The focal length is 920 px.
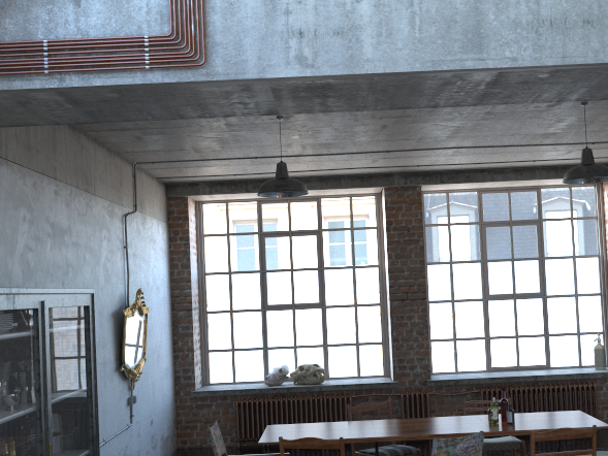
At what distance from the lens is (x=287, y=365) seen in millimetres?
13965

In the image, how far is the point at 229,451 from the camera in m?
12.9

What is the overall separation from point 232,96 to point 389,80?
38.9 inches

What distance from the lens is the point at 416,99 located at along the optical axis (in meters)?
6.02

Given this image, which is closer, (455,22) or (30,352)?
(455,22)

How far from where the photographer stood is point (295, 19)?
17.3 feet

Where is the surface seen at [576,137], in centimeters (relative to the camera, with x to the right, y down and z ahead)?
(326, -108, 1086)

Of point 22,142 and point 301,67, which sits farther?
point 22,142

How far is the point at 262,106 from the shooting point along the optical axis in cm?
606

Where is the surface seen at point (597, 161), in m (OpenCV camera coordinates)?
(4.24, -0.96, 13.10)

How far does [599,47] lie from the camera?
5.21 meters

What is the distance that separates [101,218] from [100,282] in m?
0.69

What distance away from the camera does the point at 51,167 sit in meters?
8.13

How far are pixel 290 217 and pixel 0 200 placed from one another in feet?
25.4

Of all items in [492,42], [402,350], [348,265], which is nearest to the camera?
[492,42]

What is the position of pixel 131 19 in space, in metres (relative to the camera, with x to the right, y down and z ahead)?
(-0.99, -1.20, 5.32)

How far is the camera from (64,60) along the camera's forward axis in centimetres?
532

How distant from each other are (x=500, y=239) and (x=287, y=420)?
14.2 feet

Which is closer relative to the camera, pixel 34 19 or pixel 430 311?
pixel 34 19

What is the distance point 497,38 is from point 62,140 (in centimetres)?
468

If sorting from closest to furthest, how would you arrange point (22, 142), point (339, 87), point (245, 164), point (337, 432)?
point (339, 87), point (22, 142), point (337, 432), point (245, 164)

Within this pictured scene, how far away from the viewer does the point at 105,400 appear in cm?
956

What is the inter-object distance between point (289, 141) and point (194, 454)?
5038 millimetres
